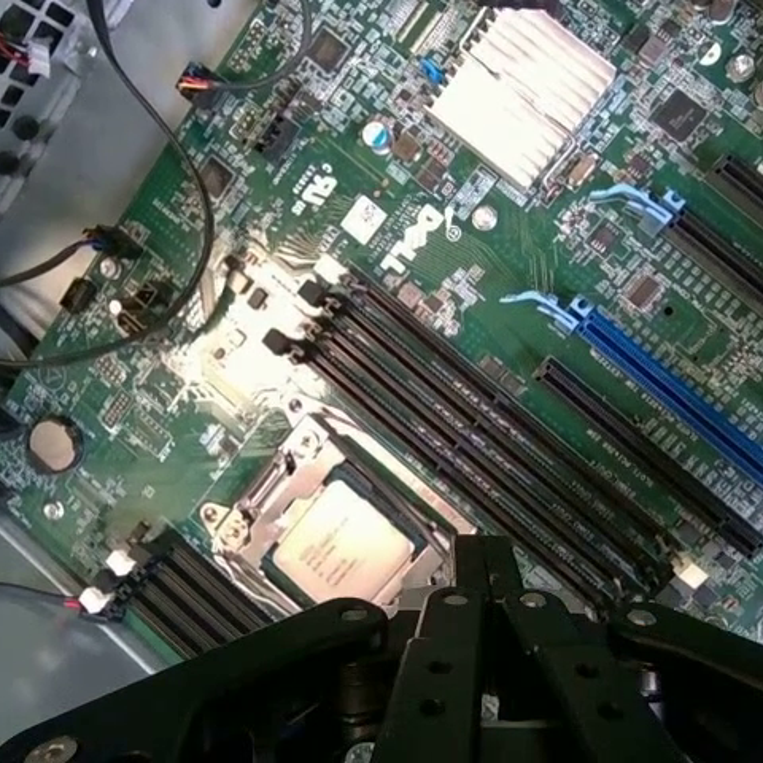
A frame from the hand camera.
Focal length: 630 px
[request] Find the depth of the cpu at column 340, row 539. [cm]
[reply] 22.2 cm.
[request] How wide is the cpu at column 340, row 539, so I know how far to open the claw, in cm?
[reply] I'd estimate 3.7 cm.
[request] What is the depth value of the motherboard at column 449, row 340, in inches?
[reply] It's about 8.4 in away.
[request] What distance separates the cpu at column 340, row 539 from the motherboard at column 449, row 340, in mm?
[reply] Estimated: 80 mm.
